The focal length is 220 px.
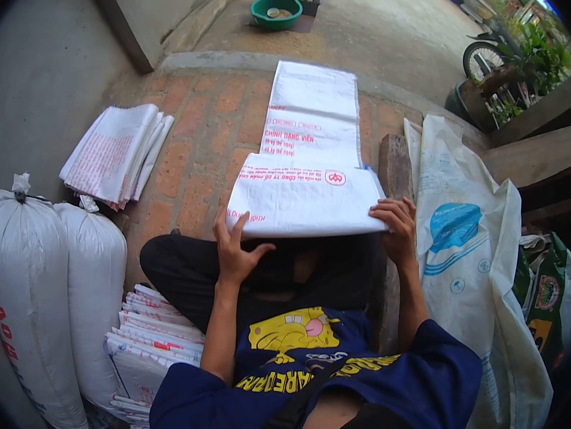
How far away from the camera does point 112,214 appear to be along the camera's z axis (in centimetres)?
53.4

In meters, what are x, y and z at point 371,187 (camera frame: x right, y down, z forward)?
(0.195, -0.061, 0.472)

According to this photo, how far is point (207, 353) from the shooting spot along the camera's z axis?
37.3cm

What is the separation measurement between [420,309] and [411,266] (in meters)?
0.10

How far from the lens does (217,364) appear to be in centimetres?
35.2

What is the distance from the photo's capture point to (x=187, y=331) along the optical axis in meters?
0.49

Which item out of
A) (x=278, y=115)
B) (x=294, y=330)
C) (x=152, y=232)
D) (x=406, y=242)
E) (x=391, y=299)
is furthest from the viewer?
(x=278, y=115)

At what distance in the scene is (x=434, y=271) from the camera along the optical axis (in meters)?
0.50

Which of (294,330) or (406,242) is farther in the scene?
(294,330)

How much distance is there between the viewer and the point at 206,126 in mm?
691

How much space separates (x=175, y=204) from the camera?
642mm

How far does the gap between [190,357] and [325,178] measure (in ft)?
1.79

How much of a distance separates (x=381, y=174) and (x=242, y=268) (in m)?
0.53

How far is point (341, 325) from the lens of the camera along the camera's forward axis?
0.41 metres

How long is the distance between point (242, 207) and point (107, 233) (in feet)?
1.23

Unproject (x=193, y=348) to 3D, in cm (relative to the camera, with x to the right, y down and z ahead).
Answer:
(-23.4, 34.4, 45.4)

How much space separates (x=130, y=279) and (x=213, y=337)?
15.72 inches

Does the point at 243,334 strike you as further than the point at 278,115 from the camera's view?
No

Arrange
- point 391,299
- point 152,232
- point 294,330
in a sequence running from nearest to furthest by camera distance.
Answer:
point 294,330 → point 391,299 → point 152,232

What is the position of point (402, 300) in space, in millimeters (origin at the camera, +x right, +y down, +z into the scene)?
(251, 184, 399)

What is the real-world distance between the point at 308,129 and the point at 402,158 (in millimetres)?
329

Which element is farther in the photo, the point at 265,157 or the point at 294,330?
the point at 265,157

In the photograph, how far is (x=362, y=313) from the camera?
1.598 feet
